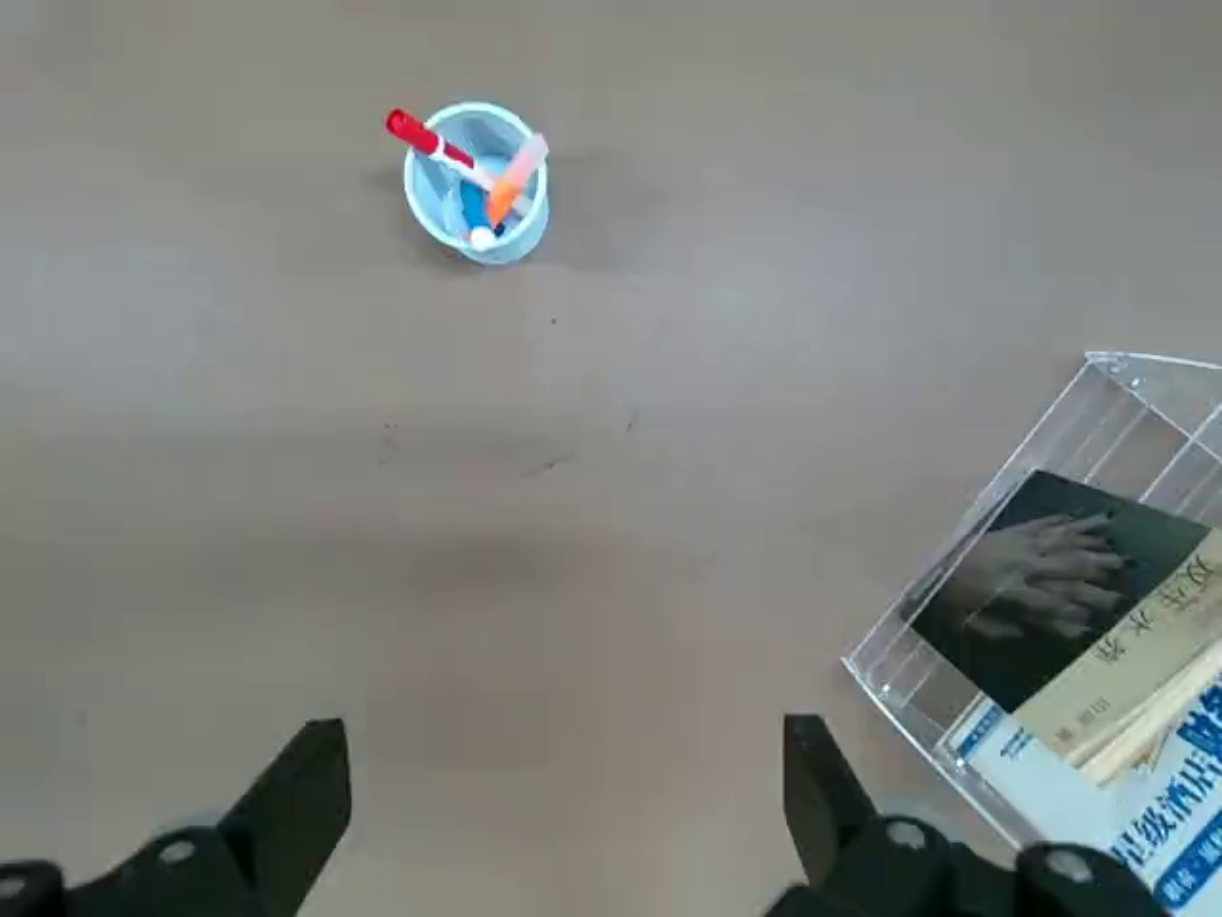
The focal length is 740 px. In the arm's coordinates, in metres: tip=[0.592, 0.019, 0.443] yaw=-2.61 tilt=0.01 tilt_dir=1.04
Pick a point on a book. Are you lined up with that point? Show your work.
Book: pixel (1075, 606)
Spot straight below the gripper: (608, 464)
Offset right in the picture ≈ 0.302 m
Offset up in the picture ≈ -0.079 m
Picture right, in the arm's axes = (cos(yaw), sin(yaw)) = (cos(-2.61), sin(-2.61)) = (-0.862, -0.507)
Picture up, in the arm's axes = (-sin(yaw), cos(yaw)) = (0.507, -0.862)
Move = offset right × picture right + offset up × picture up = 0.302 × (-0.862, -0.507) + (-0.079) × (0.507, -0.862) = (-0.300, -0.085) m
Goal = tip + move = (0.592, 0.019) + (-0.300, -0.085) = (0.292, -0.066) m
Distance to move = √((-0.300)² + (-0.085)²) = 0.312 m
Lined up (within 0.02 m)? 0.312 ≥ 0.02, so no
